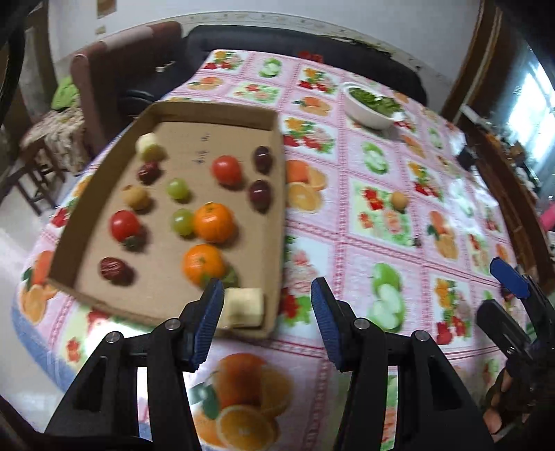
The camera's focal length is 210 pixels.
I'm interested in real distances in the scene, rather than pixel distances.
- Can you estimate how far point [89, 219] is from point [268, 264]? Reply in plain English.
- I get 19.8 centimetres.
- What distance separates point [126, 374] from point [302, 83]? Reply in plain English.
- Around 56.3 centimetres.
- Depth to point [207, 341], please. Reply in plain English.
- About 7.9 centimetres from the camera.
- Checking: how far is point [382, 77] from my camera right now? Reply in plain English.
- Around 104.3 centimetres.
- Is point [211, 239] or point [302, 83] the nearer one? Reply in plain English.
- Should be point [211, 239].
